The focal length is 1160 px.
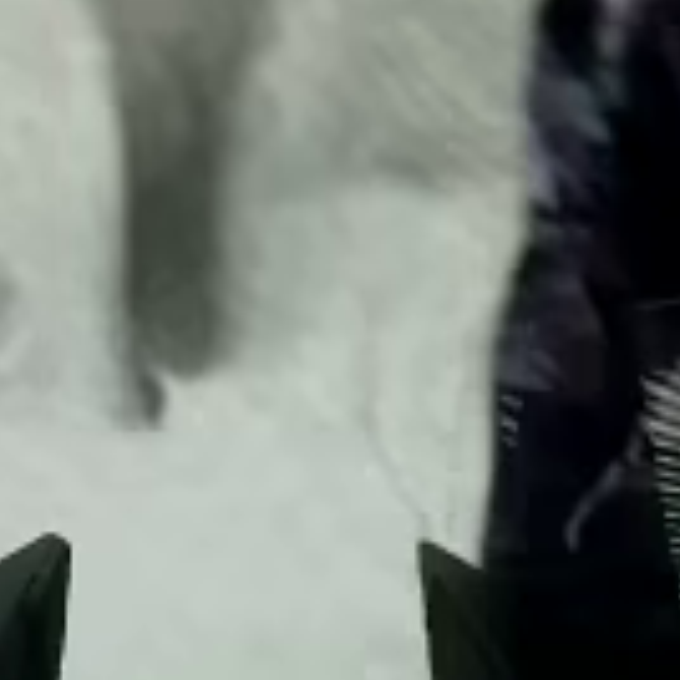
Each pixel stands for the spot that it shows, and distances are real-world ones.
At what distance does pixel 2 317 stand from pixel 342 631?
0.414 ft

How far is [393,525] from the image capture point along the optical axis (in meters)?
0.286

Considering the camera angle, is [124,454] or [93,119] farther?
[124,454]

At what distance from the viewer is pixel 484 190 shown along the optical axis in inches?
8.82

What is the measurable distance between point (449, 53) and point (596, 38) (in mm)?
24

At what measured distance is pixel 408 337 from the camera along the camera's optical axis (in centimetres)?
25.0

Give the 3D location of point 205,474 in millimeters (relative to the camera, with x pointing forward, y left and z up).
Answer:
(287, 33, -33)

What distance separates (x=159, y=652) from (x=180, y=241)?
5.55 inches

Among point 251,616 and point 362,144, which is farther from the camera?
point 251,616

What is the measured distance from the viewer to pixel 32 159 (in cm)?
23.2

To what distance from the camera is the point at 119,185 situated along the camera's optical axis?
0.233m

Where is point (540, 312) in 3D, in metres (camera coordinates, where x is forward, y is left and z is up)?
(0.242, -0.040, 0.005)

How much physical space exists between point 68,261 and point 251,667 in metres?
0.140

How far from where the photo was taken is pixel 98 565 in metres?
0.311

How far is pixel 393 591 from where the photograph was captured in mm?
300

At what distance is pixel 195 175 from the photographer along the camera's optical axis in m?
0.229

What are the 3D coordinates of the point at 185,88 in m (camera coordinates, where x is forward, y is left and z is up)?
(0.217, 0.029, 0.046)

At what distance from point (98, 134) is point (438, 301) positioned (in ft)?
0.251

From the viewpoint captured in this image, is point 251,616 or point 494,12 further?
point 251,616

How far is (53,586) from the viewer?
149mm

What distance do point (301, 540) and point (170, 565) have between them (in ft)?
0.128
